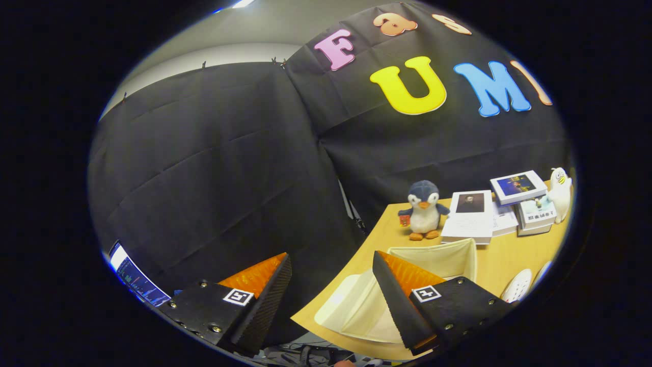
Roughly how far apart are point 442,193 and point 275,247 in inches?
35.76

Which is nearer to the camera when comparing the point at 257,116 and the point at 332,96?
the point at 257,116

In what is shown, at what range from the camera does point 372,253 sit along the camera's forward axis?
600 mm

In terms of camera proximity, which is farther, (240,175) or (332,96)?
(332,96)

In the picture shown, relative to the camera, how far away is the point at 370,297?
251 millimetres

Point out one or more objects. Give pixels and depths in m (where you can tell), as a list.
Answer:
- cream fabric storage box (442, 257): 0.275 m
- plush penguin (424, 209): 0.483 m
- shoe (518, 285)
- wooden table (509, 265)
- lit monitor (135, 280)

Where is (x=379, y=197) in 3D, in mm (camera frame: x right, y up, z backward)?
(300, -50, -1003)

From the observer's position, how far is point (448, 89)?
1.545ft

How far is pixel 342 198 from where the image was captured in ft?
3.487

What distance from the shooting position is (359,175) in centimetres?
101.7

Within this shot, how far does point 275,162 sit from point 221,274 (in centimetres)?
67.9

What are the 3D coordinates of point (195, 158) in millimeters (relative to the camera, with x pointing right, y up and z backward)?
(-568, 152, -521)

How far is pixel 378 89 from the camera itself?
0.687 m

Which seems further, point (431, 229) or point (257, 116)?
point (257, 116)

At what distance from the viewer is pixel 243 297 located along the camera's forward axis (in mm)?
61

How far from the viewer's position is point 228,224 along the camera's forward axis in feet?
2.000

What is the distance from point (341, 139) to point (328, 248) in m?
0.761

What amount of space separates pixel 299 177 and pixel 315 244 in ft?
1.431
